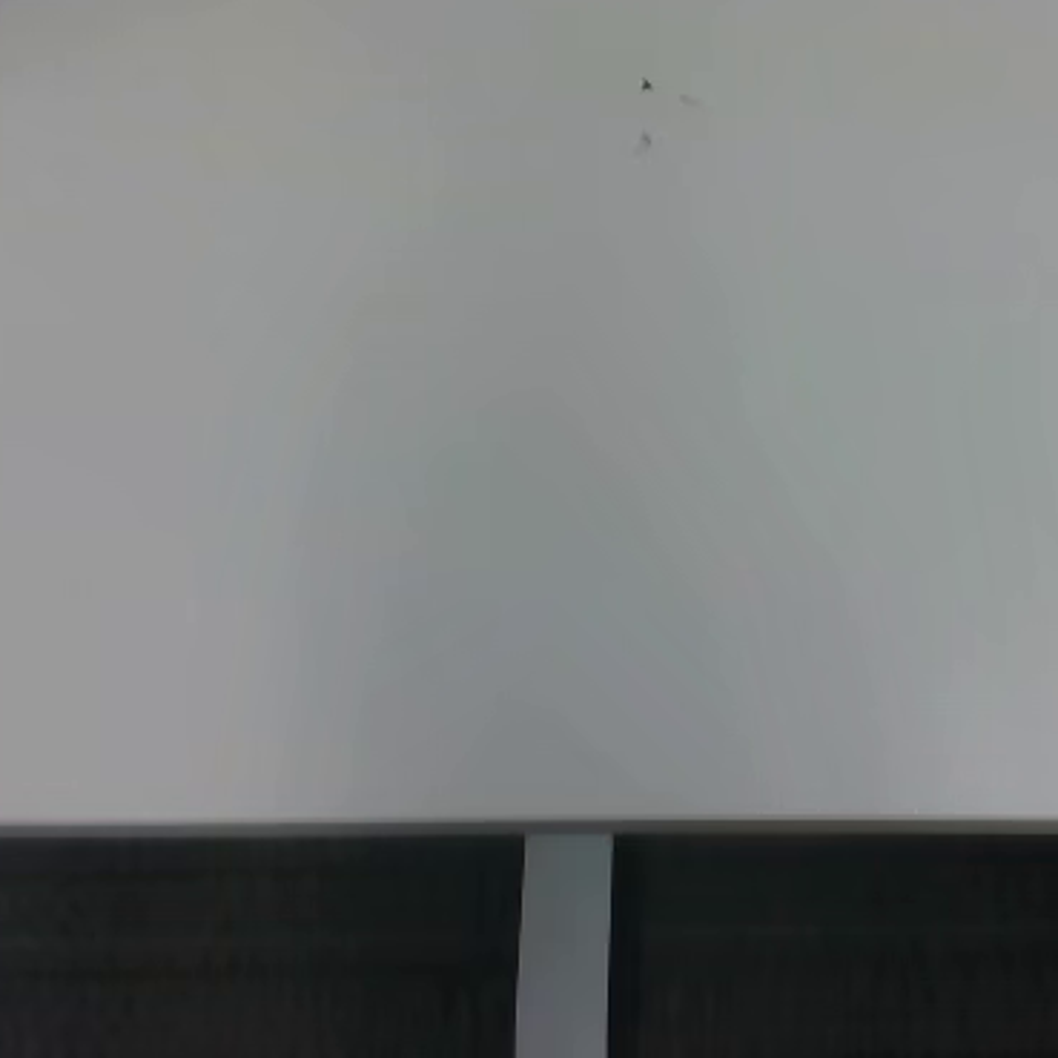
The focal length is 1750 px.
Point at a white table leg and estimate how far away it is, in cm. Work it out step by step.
Pixel: (560, 1002)
Edges: (521, 944), (610, 947)
Apparent span = sqrt((610 - 521)**2 + (947 - 944)**2) = 89 px
Real span ~ 6.9 cm
Distance from the camera = focal length * real span / apparent span = 1750 * 6.9 / 89 = 135.7 cm
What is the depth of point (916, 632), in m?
0.487
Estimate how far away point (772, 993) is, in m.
1.354
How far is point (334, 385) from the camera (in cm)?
52.3
